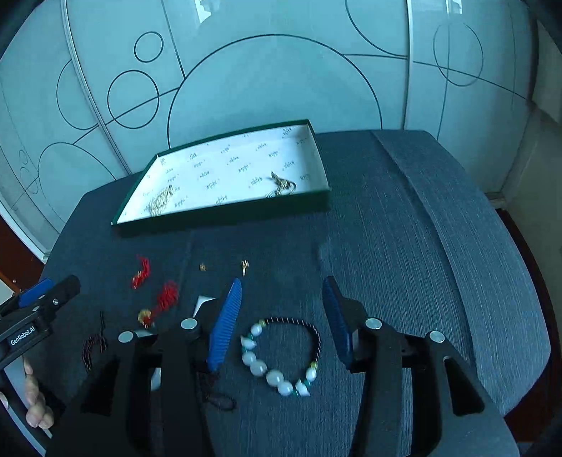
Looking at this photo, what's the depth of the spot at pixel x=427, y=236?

Approx. 21.7cm.

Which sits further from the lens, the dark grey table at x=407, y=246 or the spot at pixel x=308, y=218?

The spot at pixel x=308, y=218.

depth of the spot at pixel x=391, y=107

Approx. 38.5cm.

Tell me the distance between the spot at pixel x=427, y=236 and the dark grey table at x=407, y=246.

Approx. 3.4cm.

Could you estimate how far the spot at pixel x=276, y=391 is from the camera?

Approx. 14.7cm.

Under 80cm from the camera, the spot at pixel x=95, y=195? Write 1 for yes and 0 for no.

1

